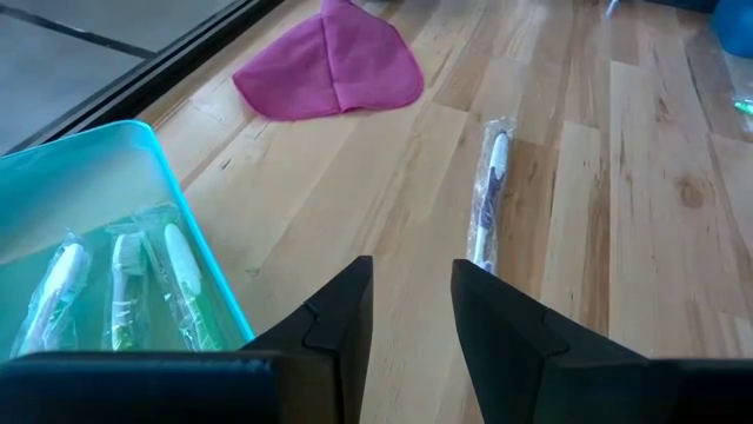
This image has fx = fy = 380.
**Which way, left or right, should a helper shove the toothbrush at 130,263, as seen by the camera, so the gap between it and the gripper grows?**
left

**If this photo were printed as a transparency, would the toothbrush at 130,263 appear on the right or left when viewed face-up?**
left

